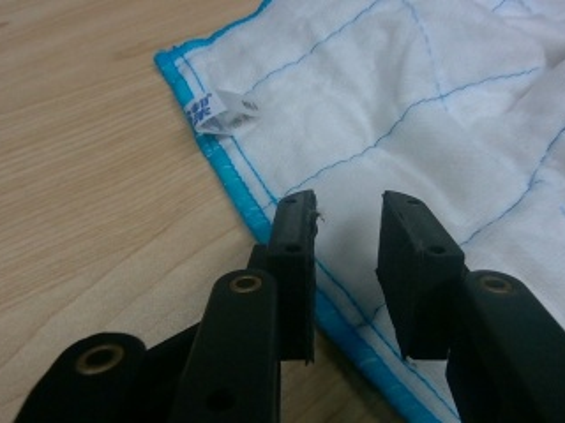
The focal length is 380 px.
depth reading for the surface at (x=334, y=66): 0.16 metres
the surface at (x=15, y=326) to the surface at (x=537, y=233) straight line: 0.15 metres
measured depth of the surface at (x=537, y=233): 0.10 metres
